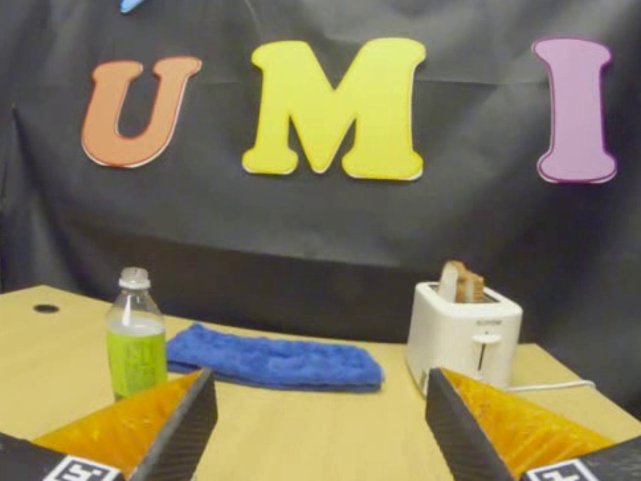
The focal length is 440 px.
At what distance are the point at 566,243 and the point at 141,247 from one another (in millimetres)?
817

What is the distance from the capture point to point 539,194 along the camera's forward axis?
2.143 ft

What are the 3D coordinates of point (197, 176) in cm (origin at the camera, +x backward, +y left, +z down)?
(-83.8, 24.3, -14.3)

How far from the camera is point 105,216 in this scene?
889 mm

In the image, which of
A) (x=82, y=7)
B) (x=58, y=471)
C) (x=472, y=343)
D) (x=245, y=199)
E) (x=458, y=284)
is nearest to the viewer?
(x=58, y=471)

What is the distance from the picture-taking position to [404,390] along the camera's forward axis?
0.584 meters

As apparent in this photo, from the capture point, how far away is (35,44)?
0.921 m

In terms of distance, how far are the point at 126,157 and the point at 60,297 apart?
40.7 centimetres

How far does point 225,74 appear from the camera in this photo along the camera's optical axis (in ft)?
2.736

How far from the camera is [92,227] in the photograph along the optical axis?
89.8 centimetres

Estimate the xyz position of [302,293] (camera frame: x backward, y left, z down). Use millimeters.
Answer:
(-792, 32, 109)

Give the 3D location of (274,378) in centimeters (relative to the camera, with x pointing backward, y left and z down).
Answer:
(-58.9, 6.3, 22.1)

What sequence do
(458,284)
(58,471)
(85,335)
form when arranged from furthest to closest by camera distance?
1. (85,335)
2. (458,284)
3. (58,471)

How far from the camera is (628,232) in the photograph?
0.603 metres

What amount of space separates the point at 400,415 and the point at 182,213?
0.590 meters

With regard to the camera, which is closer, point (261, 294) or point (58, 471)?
point (58, 471)

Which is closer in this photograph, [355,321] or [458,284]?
[458,284]

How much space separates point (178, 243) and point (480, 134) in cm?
61.0

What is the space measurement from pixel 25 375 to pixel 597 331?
91.7cm

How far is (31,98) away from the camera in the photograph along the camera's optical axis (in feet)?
3.009

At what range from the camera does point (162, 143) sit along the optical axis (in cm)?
86.0

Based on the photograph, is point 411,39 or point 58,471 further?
point 411,39

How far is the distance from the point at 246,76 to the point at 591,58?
2.157 ft
